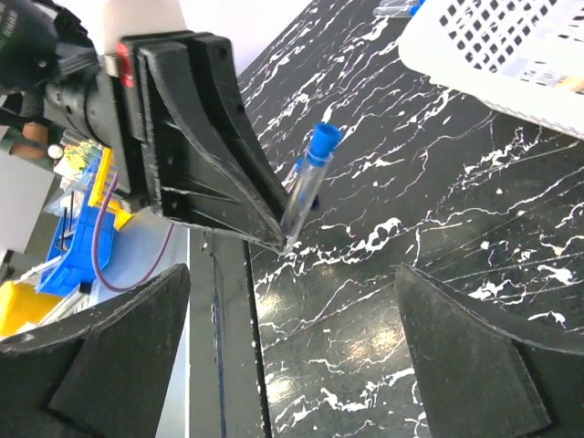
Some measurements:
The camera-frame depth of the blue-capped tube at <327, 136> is 16.3 centimeters.
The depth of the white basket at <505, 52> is 31.7 centimeters.
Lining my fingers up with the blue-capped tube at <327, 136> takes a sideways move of 1.6 centimeters to the right.
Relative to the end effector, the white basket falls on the right.
